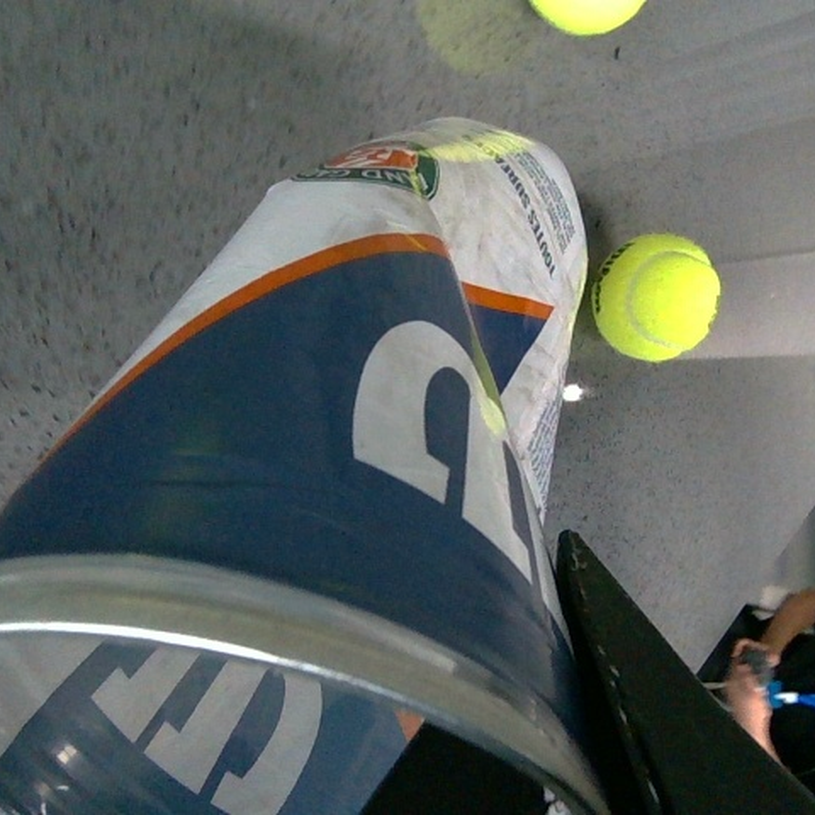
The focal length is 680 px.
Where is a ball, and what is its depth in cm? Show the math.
Position in the image: (657, 287)
Opposite edges: (597, 327), (714, 268)
Span in the image = sqrt((714 - 597)**2 + (327 - 268)**2) = 131 px
Physical span ~ 6.7 cm
Distance = focal length * physical span / span in the image = 680 * 6.7 / 131 = 34.8 cm
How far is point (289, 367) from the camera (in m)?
0.075
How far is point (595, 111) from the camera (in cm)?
39.5
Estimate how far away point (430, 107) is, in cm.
28.4
